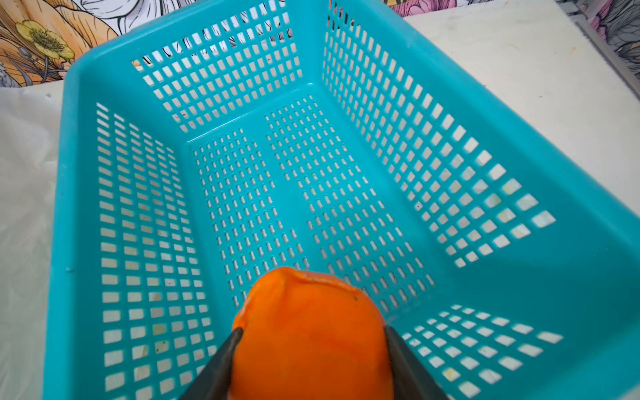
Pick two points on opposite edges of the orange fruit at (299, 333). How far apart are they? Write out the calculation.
Actual size ≈ 5.1 cm
Edges: (243, 333), (384, 333)
Size in pixels = 384 - 243 = 141 px
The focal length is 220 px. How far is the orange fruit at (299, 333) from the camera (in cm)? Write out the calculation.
Distance = focal length * actual size / size in pixels = 220 * 5.1 / 141 = 8.0 cm
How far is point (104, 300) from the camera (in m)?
0.131
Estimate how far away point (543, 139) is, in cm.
11.5
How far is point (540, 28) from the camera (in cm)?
29.0
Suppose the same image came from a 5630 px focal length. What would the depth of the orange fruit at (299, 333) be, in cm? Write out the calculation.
Distance = focal length * actual size / size in pixels = 5630 * 5.1 / 141 = 203.6 cm
